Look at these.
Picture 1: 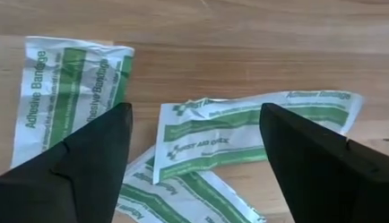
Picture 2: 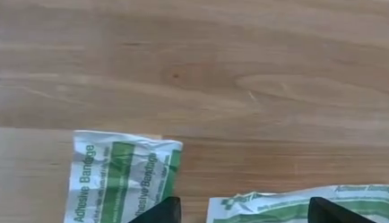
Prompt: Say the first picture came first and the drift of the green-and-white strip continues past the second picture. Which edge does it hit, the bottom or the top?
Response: the bottom

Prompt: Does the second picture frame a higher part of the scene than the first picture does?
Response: yes

